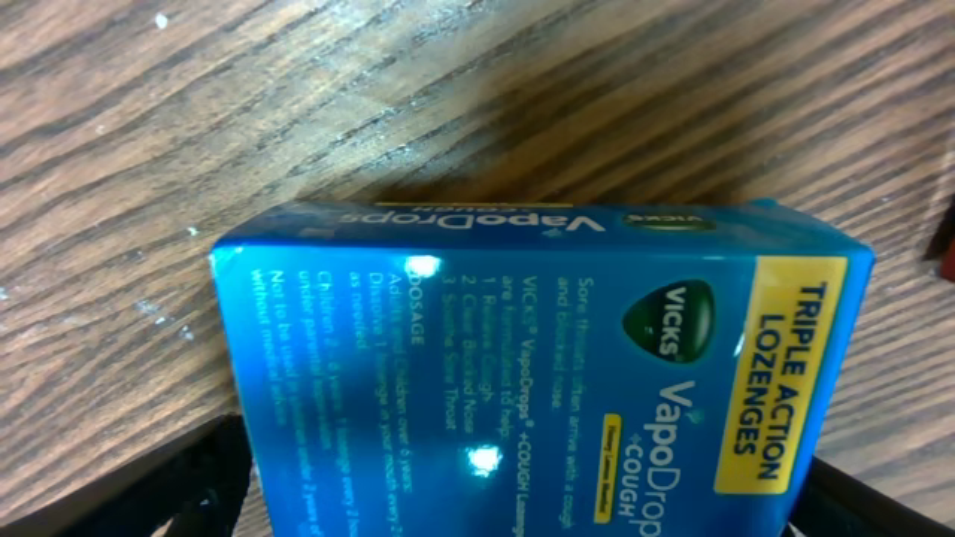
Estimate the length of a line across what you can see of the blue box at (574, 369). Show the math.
Actual size ~ 7.6 cm
Edge pixels: (233, 369), (837, 369)
Size in pixels = 837 - 233 = 604 px
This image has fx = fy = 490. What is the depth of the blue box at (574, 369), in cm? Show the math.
Depth = focal length * actual size / size in pixels = 490 * 7.6 / 604 = 6.2 cm
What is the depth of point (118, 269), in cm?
9.2
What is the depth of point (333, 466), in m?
0.07
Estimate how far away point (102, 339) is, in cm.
9.8
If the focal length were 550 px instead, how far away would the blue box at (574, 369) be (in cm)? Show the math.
Depth = focal length * actual size / size in pixels = 550 * 7.6 / 604 = 6.9 cm
